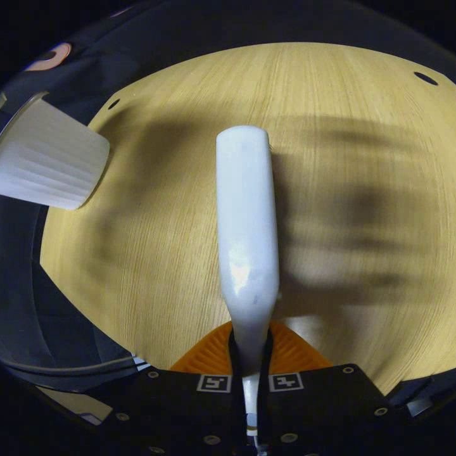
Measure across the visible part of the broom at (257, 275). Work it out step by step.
Actual span ≈ 3.0 cm
Edges: (220, 277), (279, 274)
Apparent span = √((279 - 220)² + (277 - 274)²) = 59 px
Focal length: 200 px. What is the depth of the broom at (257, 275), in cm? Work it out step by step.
Depth = focal length × actual span / apparent span = 200 × 3.0 / 59 = 10.2 cm
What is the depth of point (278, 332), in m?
0.113
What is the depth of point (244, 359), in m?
0.101
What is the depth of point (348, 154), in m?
0.152
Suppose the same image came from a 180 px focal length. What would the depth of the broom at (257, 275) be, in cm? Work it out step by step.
Depth = focal length × actual span / apparent span = 180 × 3.0 / 59 = 9.2 cm
